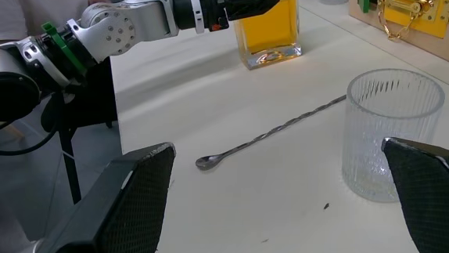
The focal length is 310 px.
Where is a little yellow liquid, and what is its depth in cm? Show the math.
Pixel: (270, 30)
Endpoints: (236, 32), (297, 22)
Size in pixels = √((297 - 236)² + (32 - 22)²) = 62 px
Real size ≈ 8.9 cm
Depth = focal length · real size / size in pixels = 310 · 8.9 / 62 = 44.5 cm
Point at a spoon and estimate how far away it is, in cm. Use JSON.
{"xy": [207, 162], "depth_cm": 32.0}
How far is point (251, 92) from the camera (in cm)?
41.4
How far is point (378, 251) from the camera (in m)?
0.229
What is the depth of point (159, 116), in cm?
39.7
